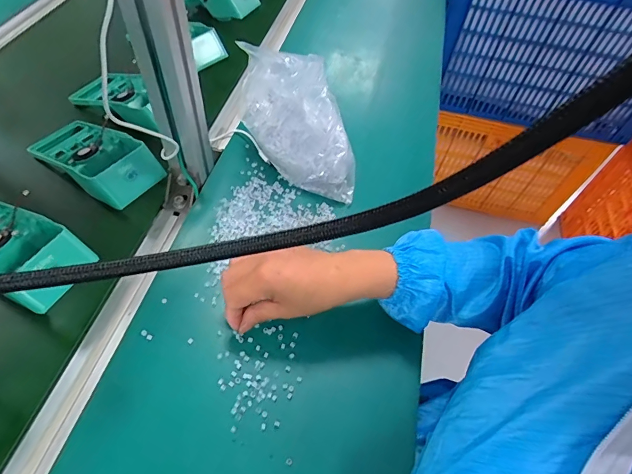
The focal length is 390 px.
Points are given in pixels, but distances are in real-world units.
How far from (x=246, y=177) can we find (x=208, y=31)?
296 mm

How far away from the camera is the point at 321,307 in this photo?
0.365m

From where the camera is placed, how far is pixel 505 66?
107.9 centimetres

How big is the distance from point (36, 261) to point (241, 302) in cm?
21.3

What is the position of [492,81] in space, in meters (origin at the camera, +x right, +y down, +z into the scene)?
(0.504, -0.446, 1.123)

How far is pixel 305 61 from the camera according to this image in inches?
18.53

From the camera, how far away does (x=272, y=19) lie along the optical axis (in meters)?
0.890

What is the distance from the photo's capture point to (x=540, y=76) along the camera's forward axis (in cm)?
106.8

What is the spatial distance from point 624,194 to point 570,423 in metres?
1.408

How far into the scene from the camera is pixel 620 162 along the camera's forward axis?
1211 mm

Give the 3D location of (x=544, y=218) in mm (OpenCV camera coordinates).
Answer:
(857, -69, 1473)

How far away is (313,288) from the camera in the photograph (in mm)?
359

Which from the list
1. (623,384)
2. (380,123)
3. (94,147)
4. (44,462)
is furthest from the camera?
(380,123)

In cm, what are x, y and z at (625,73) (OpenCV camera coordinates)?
(80.9, -42.8, 102.5)

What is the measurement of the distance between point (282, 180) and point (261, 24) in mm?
528

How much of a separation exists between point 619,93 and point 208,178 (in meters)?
1.177

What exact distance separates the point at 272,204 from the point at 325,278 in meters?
0.180

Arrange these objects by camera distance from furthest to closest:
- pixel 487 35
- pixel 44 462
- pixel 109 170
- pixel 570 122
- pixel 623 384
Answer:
pixel 570 122
pixel 487 35
pixel 109 170
pixel 44 462
pixel 623 384

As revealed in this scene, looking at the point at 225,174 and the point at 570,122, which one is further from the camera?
the point at 570,122

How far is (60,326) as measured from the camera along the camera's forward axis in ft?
1.345

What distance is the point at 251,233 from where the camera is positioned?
0.475m

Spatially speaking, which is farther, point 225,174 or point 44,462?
point 225,174

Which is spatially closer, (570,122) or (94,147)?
(94,147)
